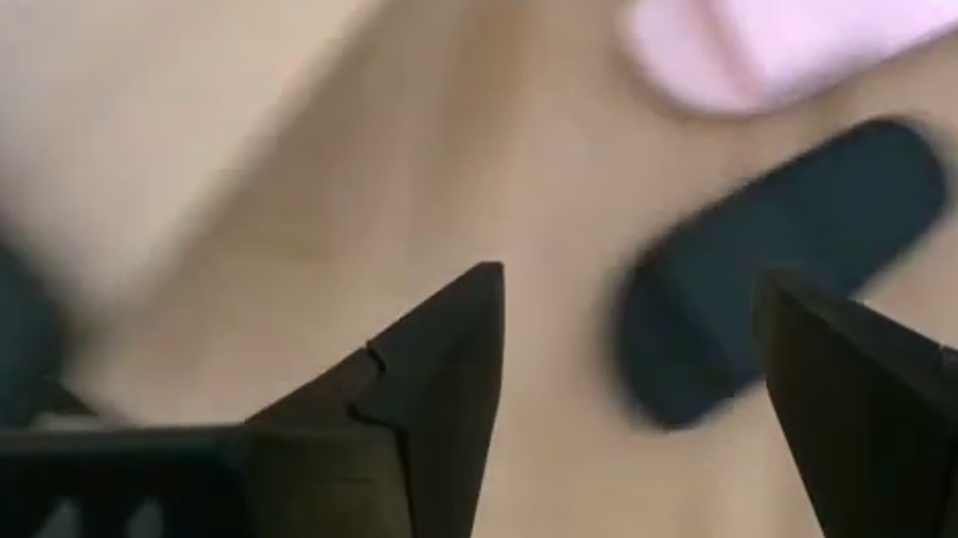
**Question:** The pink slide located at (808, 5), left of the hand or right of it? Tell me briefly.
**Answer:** For the pink slide located at (808, 5), it's right.

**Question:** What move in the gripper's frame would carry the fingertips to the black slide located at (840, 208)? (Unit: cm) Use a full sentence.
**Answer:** It's 14.1 cm right, 8.7 cm down and 25.4 cm forward in the gripper's frame.

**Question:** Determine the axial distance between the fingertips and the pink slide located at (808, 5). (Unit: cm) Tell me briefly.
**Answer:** About 29.5 cm, forward only.

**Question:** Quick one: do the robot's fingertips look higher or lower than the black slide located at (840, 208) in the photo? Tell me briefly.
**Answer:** In the photo, the robot's fingertips appear lower than the black slide located at (840, 208).

